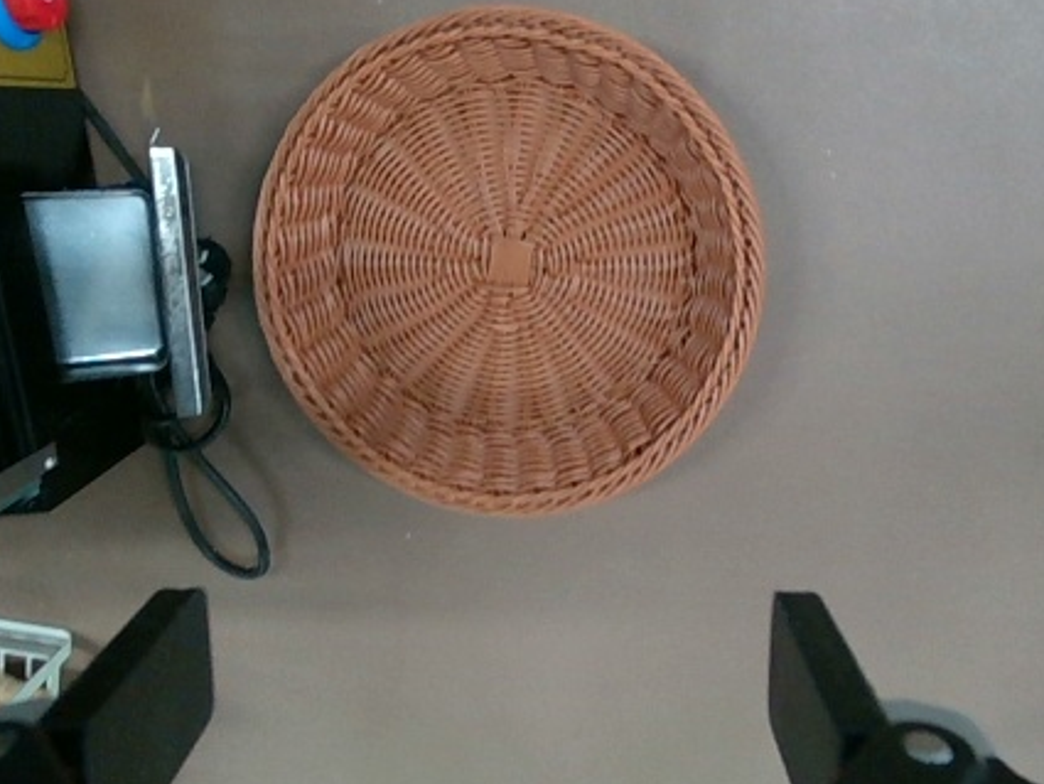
In this picture, how far from the camera is the tape at 486,736? I can't find the tape in this picture.
